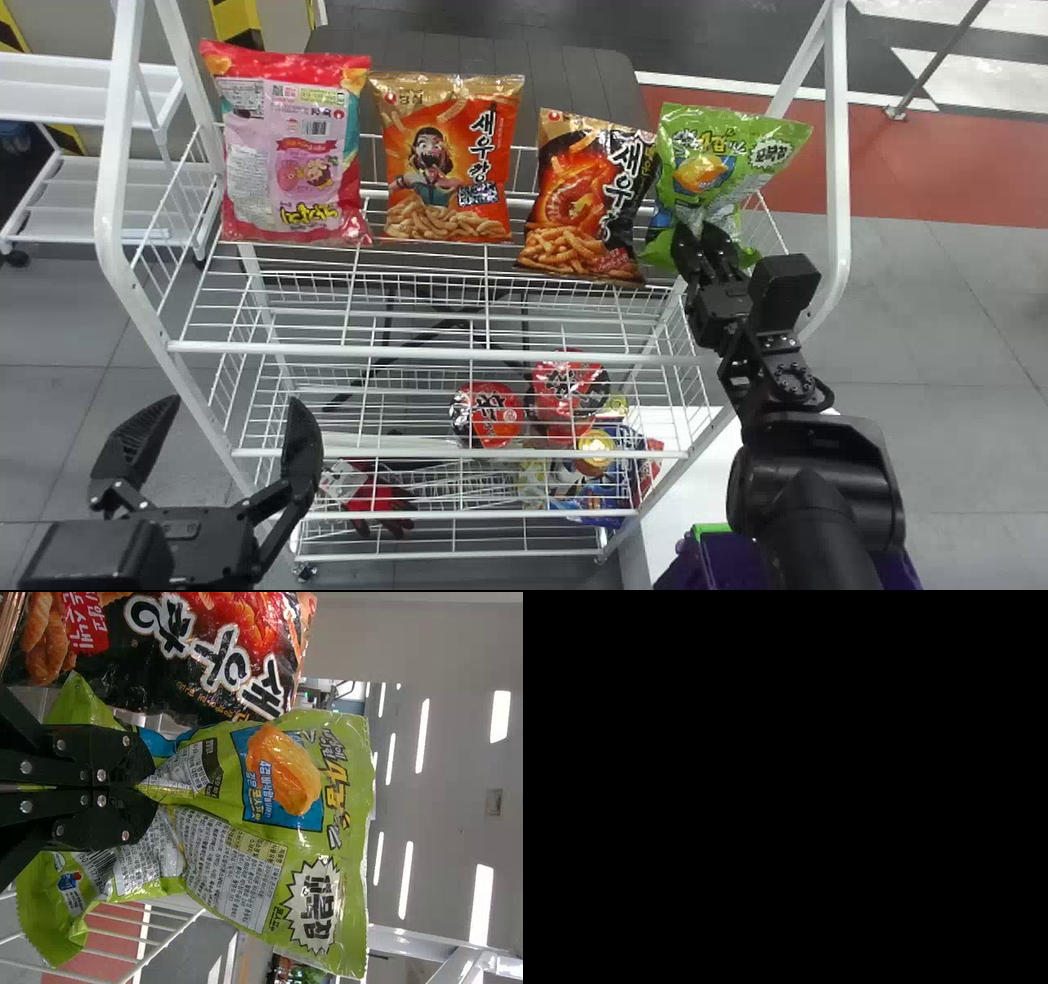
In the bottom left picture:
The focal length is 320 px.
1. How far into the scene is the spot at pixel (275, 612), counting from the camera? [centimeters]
24 cm
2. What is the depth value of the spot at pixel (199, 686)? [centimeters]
23 cm
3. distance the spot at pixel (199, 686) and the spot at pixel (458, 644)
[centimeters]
162 cm
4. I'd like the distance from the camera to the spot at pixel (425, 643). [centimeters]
148 cm
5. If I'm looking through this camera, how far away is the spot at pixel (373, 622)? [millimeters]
1412 mm
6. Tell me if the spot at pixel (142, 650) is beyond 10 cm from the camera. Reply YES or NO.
YES
